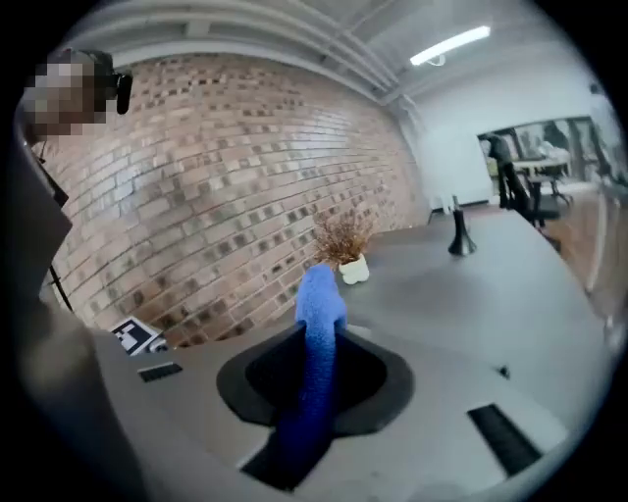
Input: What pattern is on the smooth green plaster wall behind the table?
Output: The wall is brick, not green plaster.
Input: Guess how far the cloth at pixel (317, 315) is from the lens.
Output: 9.6 cm
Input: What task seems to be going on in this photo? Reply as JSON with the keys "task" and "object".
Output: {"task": "holding or moving a soft item over a table", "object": "blue fuzzy cloth-like item"}
Input: Say how far the cloth at pixel (317, 315) is from pixel (383, 165).
Output: 176.2 cm
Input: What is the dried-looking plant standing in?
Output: A small whitish pot
